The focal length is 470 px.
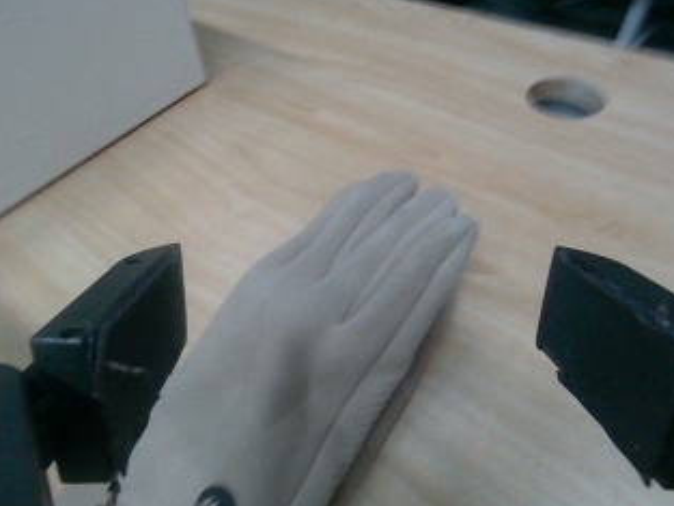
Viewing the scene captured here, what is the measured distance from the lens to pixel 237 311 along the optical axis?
200 millimetres

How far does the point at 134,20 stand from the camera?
0.297 meters

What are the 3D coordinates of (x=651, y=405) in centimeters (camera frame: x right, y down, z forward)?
(4.8, 2.3, 7.3)

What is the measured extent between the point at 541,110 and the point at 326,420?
0.261 metres

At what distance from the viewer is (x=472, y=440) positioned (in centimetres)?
18.8

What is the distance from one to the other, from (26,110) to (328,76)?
0.208m

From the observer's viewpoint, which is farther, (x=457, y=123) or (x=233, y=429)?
(x=457, y=123)

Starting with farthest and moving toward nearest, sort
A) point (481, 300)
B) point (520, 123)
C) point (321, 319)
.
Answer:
point (520, 123)
point (481, 300)
point (321, 319)

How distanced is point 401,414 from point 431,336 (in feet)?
0.129

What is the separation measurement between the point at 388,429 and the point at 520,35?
1.116ft

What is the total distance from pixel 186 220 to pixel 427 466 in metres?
0.184

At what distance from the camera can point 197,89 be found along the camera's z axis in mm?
361

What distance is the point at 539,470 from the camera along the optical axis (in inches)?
7.08

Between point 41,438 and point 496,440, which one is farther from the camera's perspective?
point 496,440

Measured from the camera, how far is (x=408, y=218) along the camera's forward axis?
0.223 meters

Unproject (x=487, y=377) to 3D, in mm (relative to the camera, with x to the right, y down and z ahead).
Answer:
(65, 54, 204)

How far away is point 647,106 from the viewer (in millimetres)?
318

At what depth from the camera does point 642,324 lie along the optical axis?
7.4cm

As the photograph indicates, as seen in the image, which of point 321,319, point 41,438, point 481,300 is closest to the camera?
point 41,438

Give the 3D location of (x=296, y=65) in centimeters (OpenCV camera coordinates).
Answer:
(-3.3, -15.1, 37.5)

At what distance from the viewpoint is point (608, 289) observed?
82 millimetres

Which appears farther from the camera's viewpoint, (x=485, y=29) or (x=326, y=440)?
(x=485, y=29)

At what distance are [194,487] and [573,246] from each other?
21.0cm
